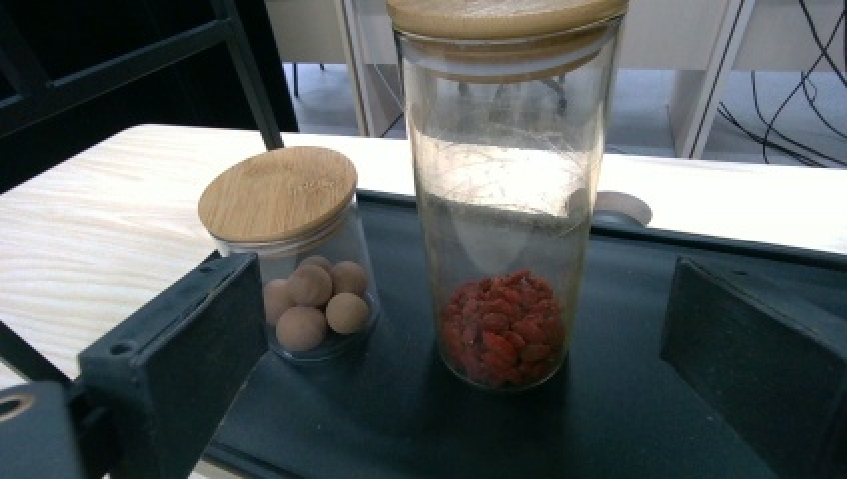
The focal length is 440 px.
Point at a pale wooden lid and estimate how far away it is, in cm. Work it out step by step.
Position in the image: (460, 26)
Opposite edges: (392, 19), (602, 19)
Apparent size = 602 − 392 = 210 px
Physical size ≈ 5.2 cm
Depth = focal length × physical size ÷ apparent size = 440 × 5.2 ÷ 210 = 10.9 cm
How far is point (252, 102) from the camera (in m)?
0.304
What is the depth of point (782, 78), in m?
1.803
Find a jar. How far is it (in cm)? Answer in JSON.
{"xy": [278, 212], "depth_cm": 17.2}
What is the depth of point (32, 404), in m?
0.054
